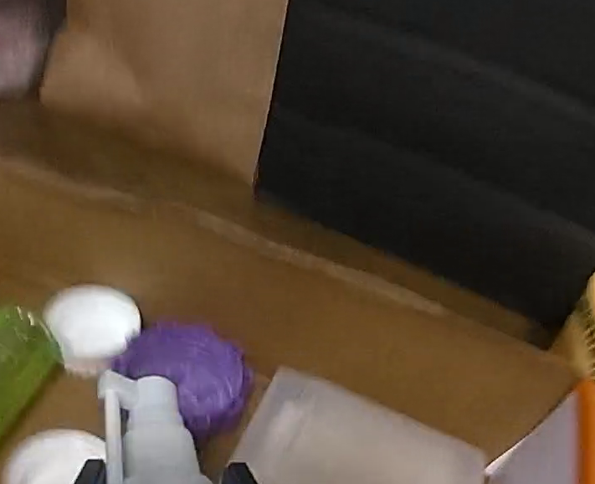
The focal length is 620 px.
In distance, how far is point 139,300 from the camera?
25.5 centimetres

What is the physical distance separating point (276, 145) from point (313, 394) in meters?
0.194

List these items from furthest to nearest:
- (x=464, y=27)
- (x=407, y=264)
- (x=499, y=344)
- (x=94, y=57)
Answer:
(x=94, y=57)
(x=407, y=264)
(x=464, y=27)
(x=499, y=344)

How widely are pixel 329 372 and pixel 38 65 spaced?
1.260ft

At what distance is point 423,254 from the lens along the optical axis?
0.358 metres

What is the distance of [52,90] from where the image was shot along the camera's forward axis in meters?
0.460

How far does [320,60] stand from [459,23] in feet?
0.264

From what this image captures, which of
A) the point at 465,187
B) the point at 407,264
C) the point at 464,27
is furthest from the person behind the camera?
the point at 407,264

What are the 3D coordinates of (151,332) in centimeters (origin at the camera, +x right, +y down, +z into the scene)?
(-5.9, 3.7, 24.7)

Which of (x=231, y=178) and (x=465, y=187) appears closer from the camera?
(x=465, y=187)

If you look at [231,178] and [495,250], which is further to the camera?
[231,178]

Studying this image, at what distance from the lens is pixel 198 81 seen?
397 mm

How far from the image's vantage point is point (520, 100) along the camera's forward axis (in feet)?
0.984

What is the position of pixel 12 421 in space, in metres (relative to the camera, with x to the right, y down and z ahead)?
(-0.104, 0.065, 0.206)

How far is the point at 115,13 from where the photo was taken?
416mm

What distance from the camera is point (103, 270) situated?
0.255 metres

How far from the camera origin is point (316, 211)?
1.235 feet

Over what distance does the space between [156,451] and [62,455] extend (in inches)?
3.39

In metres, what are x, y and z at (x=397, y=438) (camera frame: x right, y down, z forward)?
(0.036, 0.065, 0.204)

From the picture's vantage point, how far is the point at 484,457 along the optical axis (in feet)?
0.678

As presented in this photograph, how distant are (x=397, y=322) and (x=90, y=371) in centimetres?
12.3

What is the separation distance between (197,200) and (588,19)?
0.820 ft

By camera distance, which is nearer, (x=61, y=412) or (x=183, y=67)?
(x=61, y=412)
